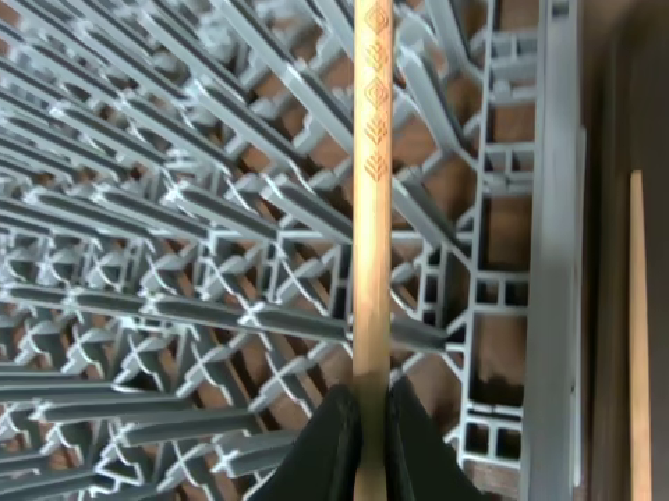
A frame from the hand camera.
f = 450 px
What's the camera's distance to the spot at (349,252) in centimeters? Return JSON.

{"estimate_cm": 25.3}

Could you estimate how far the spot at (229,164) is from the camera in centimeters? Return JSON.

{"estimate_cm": 31.1}

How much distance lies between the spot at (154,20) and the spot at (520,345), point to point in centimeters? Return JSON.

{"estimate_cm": 26.3}

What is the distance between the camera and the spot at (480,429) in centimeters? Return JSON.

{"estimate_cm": 20.4}

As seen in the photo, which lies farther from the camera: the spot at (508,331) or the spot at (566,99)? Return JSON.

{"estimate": "spot at (508,331)"}

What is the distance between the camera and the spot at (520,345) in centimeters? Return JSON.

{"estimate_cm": 21.0}

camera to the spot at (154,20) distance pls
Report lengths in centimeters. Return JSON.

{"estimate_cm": 26.0}

